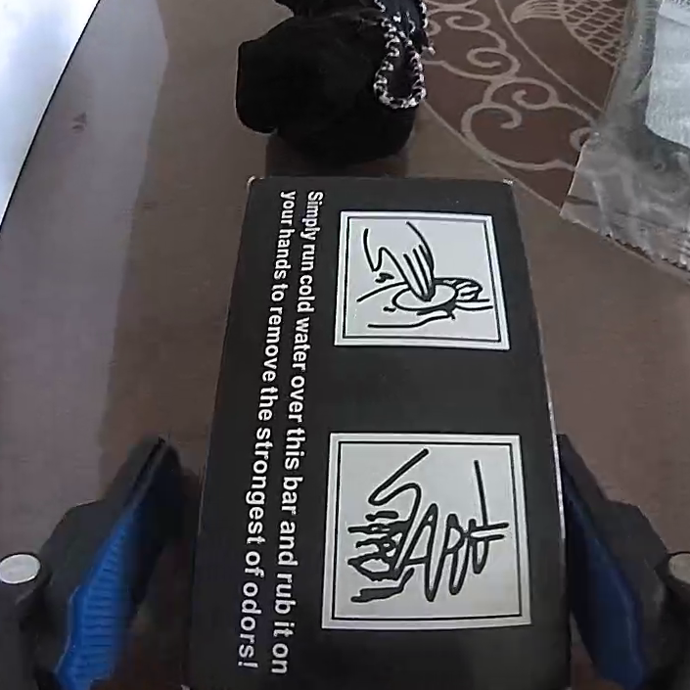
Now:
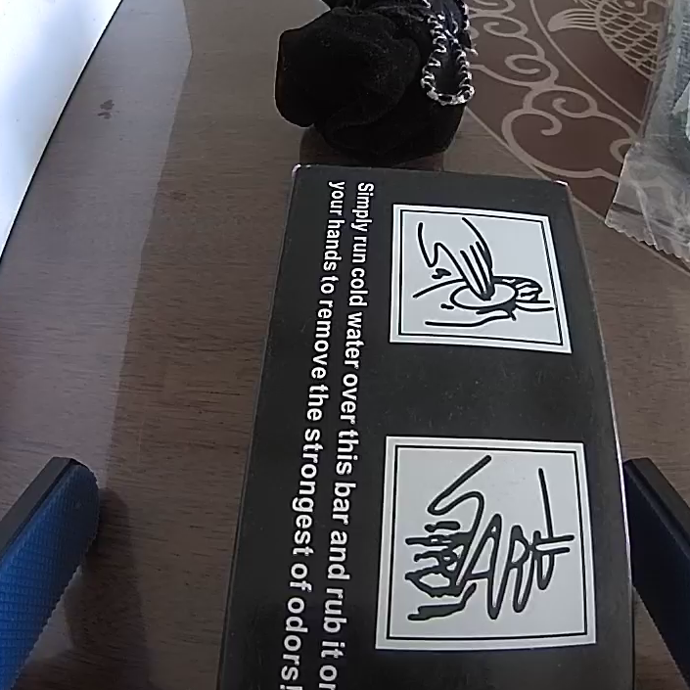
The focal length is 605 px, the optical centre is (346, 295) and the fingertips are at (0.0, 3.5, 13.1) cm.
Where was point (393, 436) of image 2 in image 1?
[337, 432]
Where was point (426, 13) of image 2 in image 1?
[380, 16]
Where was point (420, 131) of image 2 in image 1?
[375, 134]
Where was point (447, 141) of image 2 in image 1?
[401, 142]
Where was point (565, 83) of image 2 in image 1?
[526, 75]
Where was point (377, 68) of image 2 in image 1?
[329, 76]
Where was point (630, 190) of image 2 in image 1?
[586, 181]
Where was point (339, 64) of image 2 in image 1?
[293, 74]
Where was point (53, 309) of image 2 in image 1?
[35, 324]
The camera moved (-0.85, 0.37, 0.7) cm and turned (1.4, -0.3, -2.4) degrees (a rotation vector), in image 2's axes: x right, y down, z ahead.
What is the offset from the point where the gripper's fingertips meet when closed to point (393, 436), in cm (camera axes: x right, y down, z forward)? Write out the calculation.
In image 1: (337, 432)
Lens distortion: small
Corrected for the turn = (337, 432) rotated by (-1.4, 0.3, 2.4) degrees = (334, 447)
Shift in x = 334 - 393 = -59 px
Pixels from centre = 334 - 346 = -12 px
Depth = (focal length * move right - pixels from centre * move ahead) / shift = (605 * (-0.85) - (-12) * 0.7) / (-59) = (-514.25 - (-8.4)) / (-59) = -505.85 / (-59) = 8.6 cm
Right of the camera = (x - centre x) * depth / focal length = (393 - 346) * 8.6 / 605 = 0.7 cm
Down from the camera = (y - centre y) * depth / focal length = (436 - 295) * 8.6 / 605 = 2.0 cm
Offset = (right, down, depth) - fingertips = (0.7, 2.0, 8.6) - (0.0, 3.5, 13.1) = (0.7, -1.5, -4.5) cm
Is that point where the fingertips would close? no
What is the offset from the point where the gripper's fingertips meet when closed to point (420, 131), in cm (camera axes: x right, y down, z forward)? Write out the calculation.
In image 1: (375, 134)
Lens distortion: small
Corrected for the turn = (375, 134) rotated by (-1.4, 0.3, 2.4) degrees = (384, 151)
Shift in x = 384 - 420 = -36 px
Pixels from centre = 384 - 346 = 38 px
Depth = (focal length * move right - pixels from centre * move ahead) / shift = (605 * (-0.85) - 38 * 0.7) / (-36) = (-514.25 - 26.6) / (-36) = -540.85 / (-36) = 15.0 cm
Right of the camera = (x - centre x) * depth / focal length = (420 - 346) * 15.0 / 605 = 1.8 cm
Down from the camera = (y - centre y) * depth / focal length = (131 - 295) * 15.0 / 605 = -4.1 cm
Offset = (right, down, depth) - fingertips = (1.8, -4.1, 15.0) - (0.0, 3.5, 13.1) = (1.8, -7.6, 1.9) cm
Is that point where the fingertips would close? no
